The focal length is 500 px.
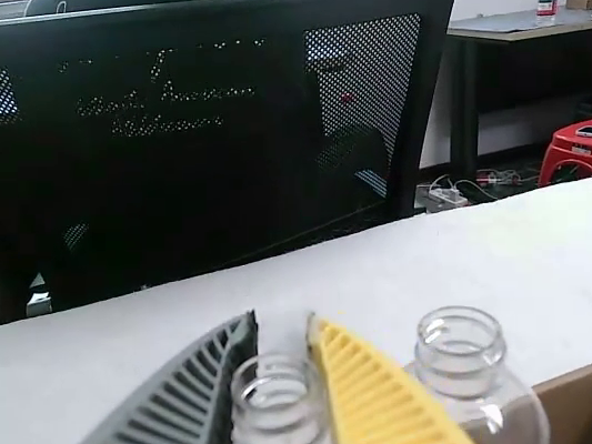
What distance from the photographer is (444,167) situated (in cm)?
204.4

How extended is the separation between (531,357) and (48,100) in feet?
1.21

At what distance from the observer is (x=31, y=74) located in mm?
369

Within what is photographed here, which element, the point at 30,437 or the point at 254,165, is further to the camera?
the point at 254,165

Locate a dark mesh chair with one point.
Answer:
(202, 125)

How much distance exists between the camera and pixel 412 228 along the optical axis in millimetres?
338

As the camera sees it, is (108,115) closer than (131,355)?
No

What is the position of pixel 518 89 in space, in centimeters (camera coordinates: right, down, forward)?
(85.4, -51.0, 195.7)

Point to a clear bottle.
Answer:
(277, 405)

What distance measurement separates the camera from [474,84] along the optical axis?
6.103 ft

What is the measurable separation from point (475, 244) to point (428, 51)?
0.21 m

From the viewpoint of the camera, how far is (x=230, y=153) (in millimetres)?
456

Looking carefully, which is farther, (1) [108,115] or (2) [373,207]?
(2) [373,207]

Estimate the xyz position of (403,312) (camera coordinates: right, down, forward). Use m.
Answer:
(0.057, 0.048, 0.270)

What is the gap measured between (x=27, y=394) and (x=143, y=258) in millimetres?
254

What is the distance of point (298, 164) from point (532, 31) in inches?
59.52

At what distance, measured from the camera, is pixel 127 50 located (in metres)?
0.37

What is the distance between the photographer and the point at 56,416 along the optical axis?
0.23 metres

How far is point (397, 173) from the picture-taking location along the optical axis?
526 mm
